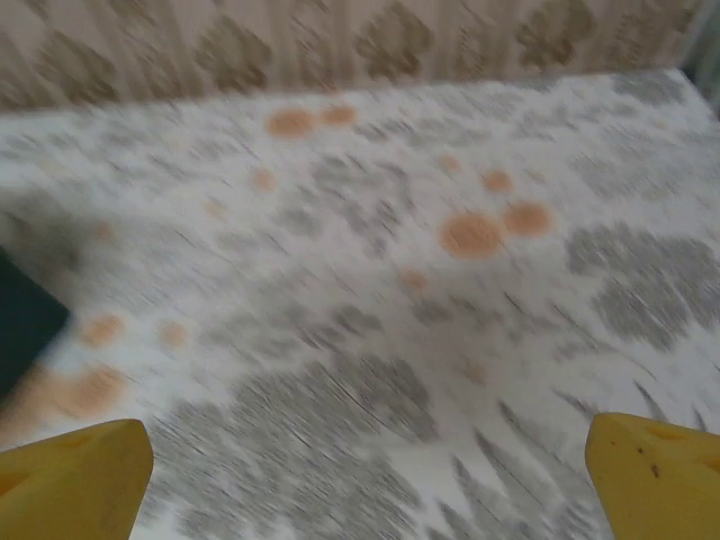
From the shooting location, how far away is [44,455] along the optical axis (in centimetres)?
7.5

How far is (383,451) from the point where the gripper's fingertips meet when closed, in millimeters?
134

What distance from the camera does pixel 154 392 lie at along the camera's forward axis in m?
0.239

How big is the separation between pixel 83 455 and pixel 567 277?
26.1 cm

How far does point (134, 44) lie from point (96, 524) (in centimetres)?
40.6

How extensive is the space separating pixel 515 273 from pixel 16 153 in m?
0.407

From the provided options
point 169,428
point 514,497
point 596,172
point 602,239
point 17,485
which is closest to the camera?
point 17,485

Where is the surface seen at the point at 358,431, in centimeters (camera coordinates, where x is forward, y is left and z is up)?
(22.2, 0.3, -8.2)

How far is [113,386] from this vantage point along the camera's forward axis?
24.2cm

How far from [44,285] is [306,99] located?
24.6 cm

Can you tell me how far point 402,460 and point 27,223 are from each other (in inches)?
12.20

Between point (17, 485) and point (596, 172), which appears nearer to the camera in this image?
point (17, 485)

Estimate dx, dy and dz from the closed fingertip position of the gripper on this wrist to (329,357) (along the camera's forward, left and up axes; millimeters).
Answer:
(153, 20, -13)

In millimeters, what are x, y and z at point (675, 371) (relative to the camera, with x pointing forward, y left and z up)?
(231, -166, -54)

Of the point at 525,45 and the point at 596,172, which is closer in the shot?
the point at 596,172

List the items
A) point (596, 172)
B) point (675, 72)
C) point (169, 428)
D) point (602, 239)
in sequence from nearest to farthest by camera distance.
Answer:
point (169, 428) < point (602, 239) < point (596, 172) < point (675, 72)

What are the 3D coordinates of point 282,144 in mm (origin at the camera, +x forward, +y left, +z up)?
(351, 64, 100)

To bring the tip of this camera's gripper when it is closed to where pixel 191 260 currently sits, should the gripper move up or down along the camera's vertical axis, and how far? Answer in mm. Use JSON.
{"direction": "up", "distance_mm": 42}

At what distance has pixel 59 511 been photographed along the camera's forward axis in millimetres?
68

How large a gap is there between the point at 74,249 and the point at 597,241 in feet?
1.151

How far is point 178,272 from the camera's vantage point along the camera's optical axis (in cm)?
28.4

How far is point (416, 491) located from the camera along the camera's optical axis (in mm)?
205

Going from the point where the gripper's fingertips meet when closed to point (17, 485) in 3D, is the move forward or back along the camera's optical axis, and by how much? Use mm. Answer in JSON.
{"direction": "back", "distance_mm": 26}

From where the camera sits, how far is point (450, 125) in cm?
35.5

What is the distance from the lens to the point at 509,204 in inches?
11.94

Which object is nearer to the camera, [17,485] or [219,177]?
[17,485]

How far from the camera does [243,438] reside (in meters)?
0.223
